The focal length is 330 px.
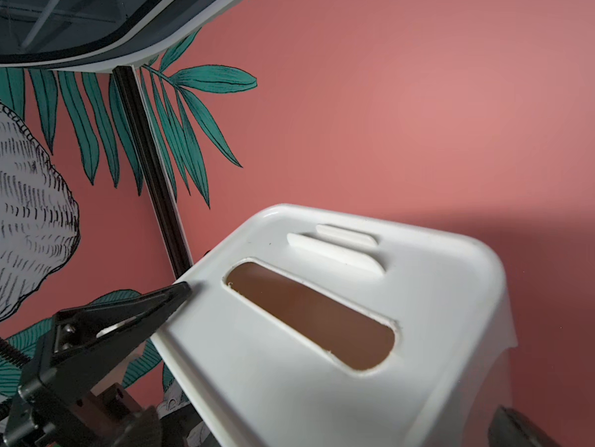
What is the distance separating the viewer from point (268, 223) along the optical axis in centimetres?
25.6

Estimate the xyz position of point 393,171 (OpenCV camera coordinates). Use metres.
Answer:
(0.131, -0.064, 0.441)

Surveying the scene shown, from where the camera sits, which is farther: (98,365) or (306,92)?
(306,92)

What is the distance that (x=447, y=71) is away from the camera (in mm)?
368

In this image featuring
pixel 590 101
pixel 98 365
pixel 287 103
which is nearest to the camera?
pixel 98 365

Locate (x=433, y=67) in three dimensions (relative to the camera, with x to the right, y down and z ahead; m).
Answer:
(0.158, -0.167, 0.377)

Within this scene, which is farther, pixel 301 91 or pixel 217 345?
pixel 301 91

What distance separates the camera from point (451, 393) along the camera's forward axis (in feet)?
0.398

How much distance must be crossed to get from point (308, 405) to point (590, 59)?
36.2 centimetres

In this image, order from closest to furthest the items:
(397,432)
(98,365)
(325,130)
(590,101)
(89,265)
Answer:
1. (397,432)
2. (98,365)
3. (590,101)
4. (325,130)
5. (89,265)

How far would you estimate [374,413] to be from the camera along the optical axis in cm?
12.5

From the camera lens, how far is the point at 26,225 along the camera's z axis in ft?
2.024

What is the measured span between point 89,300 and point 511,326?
740mm

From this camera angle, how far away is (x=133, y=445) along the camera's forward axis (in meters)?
0.084

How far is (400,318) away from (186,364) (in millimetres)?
111

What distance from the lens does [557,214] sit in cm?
32.4

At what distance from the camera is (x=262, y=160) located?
1.937 ft

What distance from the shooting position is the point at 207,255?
24.6 centimetres

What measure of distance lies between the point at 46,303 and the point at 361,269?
2.209 feet

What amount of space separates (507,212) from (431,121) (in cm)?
13.1

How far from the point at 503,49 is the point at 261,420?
0.380 m

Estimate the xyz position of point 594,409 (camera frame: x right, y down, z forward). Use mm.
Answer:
(328, 191, 338)
